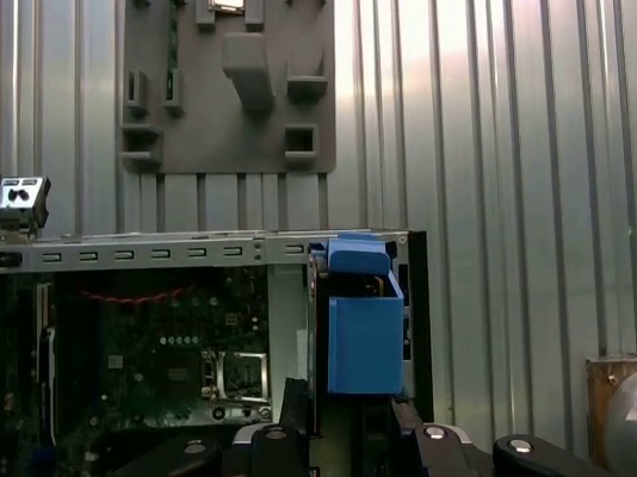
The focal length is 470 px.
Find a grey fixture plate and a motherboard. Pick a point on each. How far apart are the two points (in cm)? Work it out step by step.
Grey fixture plate: pixel (216, 113), depth ≈ 45.8 cm
Motherboard: pixel (121, 355), depth ≈ 43.3 cm
Gap in the image plane ≈ 24.2 cm
Depth gap = 45.8 − 43.3 = 2.5 cm
Straight-line distance = √(gap in the image plane² + depth gap²) = √(24.2² + 2.5²) = 24.3 cm
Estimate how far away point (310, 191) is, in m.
0.46
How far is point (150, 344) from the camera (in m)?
0.43
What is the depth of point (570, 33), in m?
0.49
